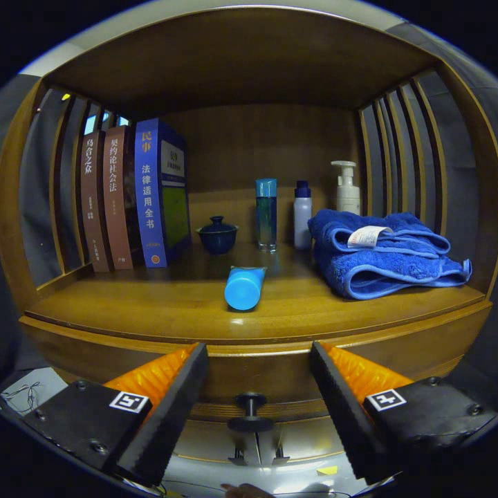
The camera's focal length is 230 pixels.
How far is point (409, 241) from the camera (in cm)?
20.8
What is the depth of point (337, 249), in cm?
21.3
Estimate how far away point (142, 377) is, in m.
0.088
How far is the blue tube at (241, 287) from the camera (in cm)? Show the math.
Physical size ≈ 3.0 cm
Edge pixels: (226, 284), (261, 291)
Apparent size = √((261 - 226)² + (291 - 284)²) = 36 px
Depth = focal length × physical size / apparent size = 230 × 3.0 / 36 = 19.2 cm
